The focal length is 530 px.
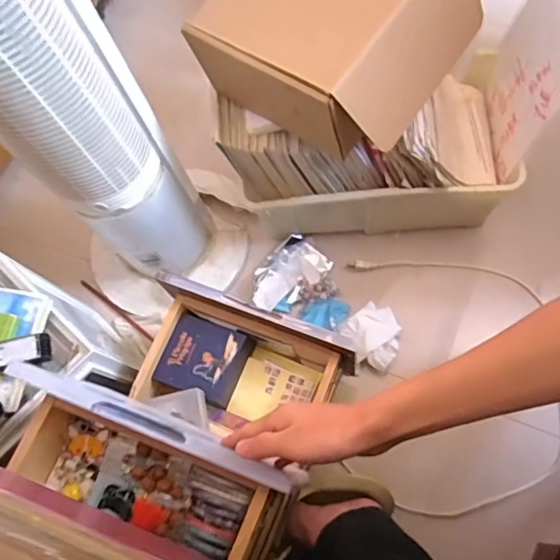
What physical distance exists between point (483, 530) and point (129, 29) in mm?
1304

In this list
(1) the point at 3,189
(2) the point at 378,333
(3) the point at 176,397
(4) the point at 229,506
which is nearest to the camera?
(4) the point at 229,506

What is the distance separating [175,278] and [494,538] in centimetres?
63.1

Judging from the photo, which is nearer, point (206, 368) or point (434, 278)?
point (206, 368)

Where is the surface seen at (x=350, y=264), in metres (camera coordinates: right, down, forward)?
(0.135, -0.026, 0.975)

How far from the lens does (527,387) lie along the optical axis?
0.332 meters

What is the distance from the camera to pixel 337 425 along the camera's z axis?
384 mm

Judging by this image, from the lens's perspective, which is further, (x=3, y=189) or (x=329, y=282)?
(x=3, y=189)

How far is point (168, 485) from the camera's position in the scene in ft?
1.767

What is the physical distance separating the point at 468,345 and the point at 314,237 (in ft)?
1.142

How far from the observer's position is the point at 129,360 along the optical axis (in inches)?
38.06

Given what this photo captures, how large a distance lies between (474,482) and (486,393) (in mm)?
567

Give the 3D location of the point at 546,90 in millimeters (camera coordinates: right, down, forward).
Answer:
(396, -279, 761)

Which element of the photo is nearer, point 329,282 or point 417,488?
point 417,488

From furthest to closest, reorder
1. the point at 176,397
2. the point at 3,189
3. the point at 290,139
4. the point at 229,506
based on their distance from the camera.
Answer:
the point at 3,189 → the point at 290,139 → the point at 176,397 → the point at 229,506

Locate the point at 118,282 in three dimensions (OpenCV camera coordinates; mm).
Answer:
(-292, 9, 1014)

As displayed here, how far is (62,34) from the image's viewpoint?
55.5 cm

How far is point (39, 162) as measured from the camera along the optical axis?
660 mm

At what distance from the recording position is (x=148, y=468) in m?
0.533

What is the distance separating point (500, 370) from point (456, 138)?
654 mm

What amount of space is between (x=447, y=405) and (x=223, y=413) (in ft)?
1.456

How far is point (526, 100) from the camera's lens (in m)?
0.810

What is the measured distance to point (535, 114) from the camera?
79.8 cm
